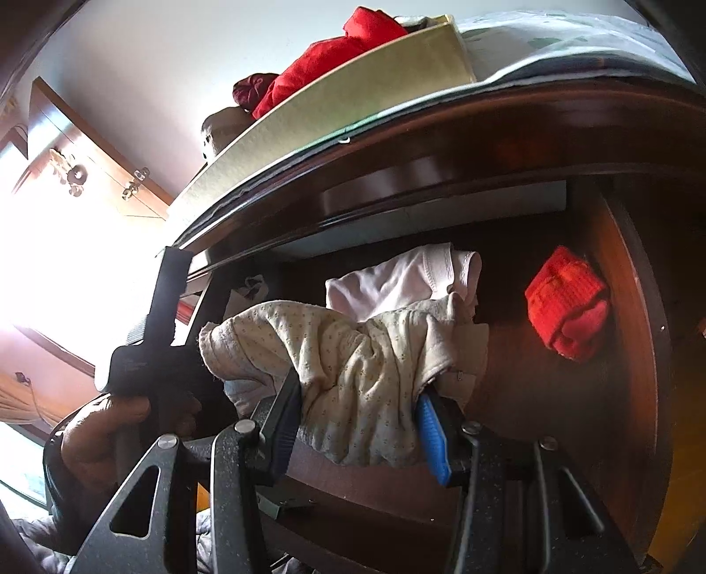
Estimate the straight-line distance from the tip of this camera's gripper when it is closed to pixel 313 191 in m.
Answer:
0.11

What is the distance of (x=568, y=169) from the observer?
9.3 centimetres

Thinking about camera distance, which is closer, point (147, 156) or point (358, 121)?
point (358, 121)

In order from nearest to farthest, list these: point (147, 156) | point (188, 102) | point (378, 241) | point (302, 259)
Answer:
point (378, 241)
point (302, 259)
point (188, 102)
point (147, 156)

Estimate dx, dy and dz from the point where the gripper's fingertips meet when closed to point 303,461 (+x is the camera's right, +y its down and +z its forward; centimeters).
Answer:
(-5.0, 10.9, 8.9)

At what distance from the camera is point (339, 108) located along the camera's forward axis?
113 millimetres

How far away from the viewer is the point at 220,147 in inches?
7.94

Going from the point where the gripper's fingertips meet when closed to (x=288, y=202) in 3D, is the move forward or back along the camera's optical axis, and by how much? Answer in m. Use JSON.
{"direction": "forward", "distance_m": 0.029}

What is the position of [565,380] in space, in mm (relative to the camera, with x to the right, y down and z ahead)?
(141, 52, 138)

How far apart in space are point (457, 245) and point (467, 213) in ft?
0.10

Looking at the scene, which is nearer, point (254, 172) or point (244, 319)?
point (244, 319)

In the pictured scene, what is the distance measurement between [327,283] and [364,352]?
155 millimetres

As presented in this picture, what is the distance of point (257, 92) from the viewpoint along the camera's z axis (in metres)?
0.19

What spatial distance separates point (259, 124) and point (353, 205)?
3.11 inches

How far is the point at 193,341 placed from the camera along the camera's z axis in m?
0.28

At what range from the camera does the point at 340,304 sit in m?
0.24

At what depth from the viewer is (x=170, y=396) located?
140 millimetres

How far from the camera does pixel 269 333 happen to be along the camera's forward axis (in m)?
0.12

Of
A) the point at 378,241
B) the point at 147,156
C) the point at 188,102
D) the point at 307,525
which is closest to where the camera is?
the point at 307,525

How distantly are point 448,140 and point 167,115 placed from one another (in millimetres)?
1064

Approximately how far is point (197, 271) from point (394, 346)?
0.30 metres

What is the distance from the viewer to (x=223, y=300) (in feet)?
1.03

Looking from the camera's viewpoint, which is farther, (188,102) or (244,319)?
(188,102)

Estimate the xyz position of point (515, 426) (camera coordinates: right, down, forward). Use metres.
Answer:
(0.107, 0.082, 0.147)

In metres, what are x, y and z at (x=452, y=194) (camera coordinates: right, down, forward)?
(0.055, -0.063, 0.141)

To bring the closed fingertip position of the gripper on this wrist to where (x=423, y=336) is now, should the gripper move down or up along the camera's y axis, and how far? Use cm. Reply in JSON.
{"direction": "up", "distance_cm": 2.3}

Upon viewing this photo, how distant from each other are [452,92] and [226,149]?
0.15 meters
